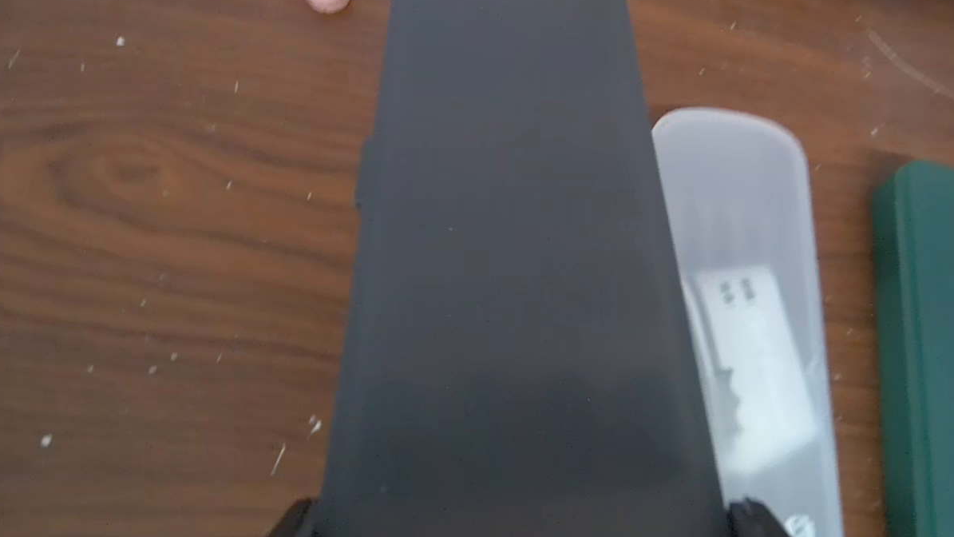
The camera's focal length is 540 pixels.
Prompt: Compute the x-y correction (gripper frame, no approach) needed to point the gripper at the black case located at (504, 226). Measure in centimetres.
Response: left by 0.7, up by 3.5

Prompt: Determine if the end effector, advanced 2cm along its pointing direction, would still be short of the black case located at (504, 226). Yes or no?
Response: yes

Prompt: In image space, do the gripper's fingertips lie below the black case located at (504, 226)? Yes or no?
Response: yes

